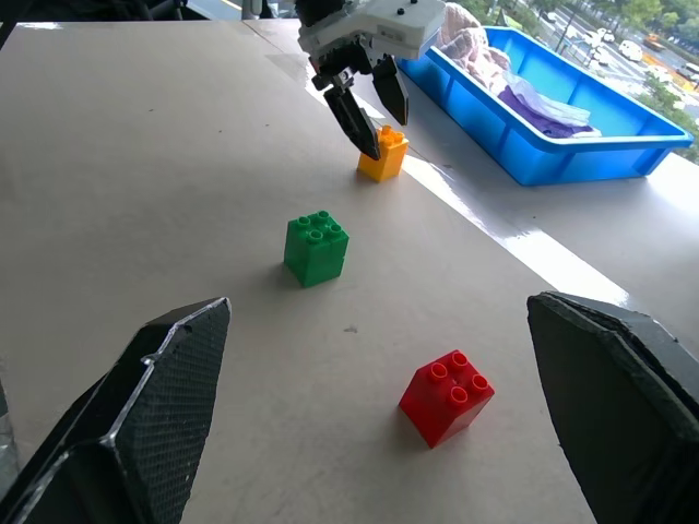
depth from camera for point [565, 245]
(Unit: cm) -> 36.8 cm.
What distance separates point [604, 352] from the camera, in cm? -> 6.9 cm.
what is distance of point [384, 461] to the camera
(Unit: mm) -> 215 mm.
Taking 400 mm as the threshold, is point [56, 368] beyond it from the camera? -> Nope.
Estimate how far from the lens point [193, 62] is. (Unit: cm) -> 50.8 cm.
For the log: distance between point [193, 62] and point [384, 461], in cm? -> 49.4 cm.
